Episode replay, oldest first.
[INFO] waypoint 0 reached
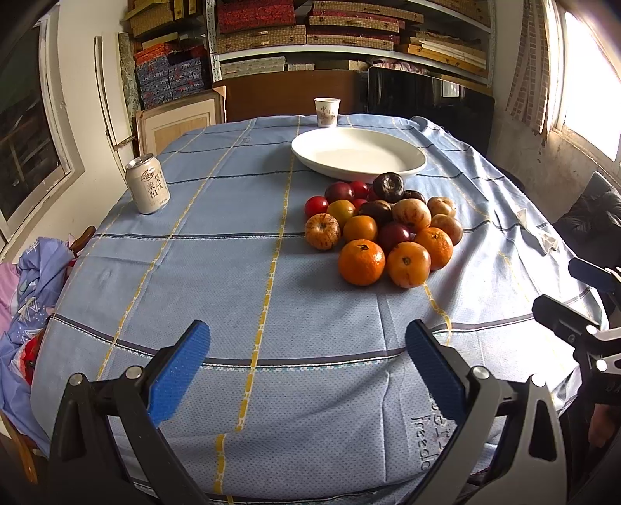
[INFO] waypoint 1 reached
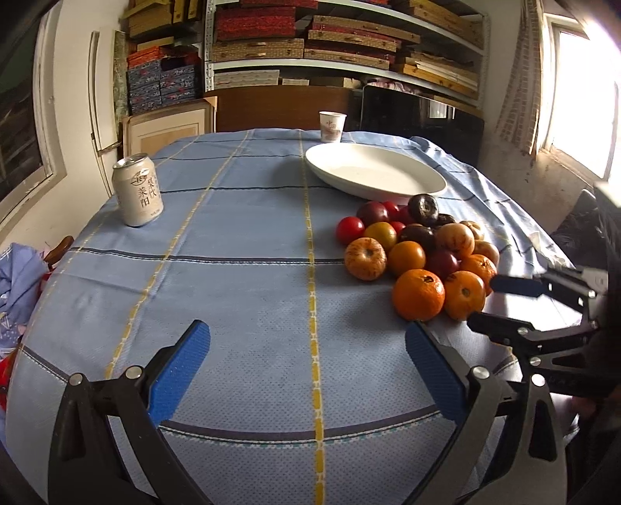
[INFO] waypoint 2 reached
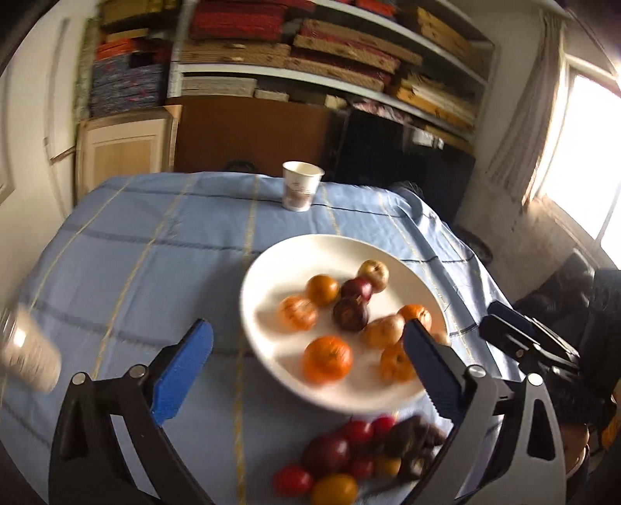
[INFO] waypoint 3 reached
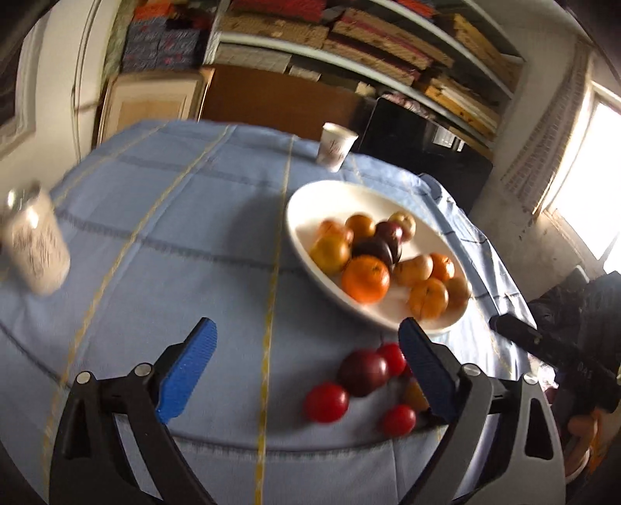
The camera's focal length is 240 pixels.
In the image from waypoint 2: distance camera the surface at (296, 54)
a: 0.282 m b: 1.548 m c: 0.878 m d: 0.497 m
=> c
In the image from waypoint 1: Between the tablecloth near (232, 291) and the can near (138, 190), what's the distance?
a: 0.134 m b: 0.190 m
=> b
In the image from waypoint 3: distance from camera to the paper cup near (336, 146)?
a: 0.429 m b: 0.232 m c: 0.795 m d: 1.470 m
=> a
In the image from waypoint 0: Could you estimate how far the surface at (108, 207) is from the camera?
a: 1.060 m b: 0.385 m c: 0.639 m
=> a
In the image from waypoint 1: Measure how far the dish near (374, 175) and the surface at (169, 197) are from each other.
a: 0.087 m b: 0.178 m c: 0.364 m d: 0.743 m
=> c
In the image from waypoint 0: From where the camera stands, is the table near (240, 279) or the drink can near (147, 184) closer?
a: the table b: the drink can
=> a
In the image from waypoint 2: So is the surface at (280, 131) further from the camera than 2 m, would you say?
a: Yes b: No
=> b
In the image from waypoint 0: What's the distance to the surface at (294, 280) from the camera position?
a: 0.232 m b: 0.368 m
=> a
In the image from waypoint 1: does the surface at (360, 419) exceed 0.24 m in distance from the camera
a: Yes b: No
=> b
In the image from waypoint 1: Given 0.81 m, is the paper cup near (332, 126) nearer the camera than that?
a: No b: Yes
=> b
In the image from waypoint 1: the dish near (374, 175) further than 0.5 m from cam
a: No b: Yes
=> a
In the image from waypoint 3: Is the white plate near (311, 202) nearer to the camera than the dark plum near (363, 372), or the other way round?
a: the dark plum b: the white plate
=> a
